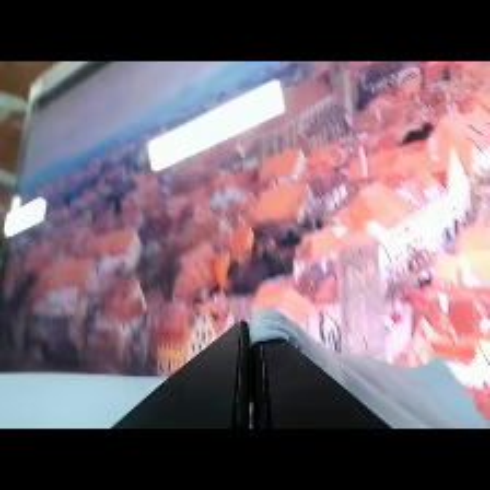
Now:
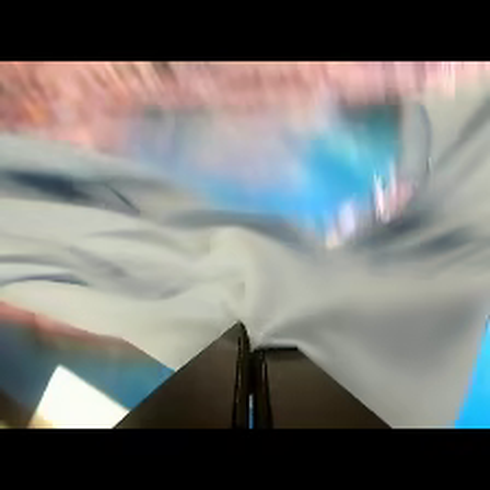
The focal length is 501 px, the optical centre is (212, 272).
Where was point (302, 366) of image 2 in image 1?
on the gripper
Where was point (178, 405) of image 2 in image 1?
on the gripper
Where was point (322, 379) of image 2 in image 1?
on the gripper
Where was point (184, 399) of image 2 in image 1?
on the gripper
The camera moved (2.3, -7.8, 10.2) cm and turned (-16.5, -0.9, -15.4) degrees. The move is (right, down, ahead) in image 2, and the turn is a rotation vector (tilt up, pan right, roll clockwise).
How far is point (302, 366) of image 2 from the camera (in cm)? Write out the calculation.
Same point in image 1: it moves with the camera, so can't triangulate
Depth by eye ~ 13.5 cm
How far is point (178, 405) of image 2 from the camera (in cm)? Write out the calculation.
Same point in image 1: it moves with the camera, so can't triangulate
Depth by eye ~ 11.1 cm
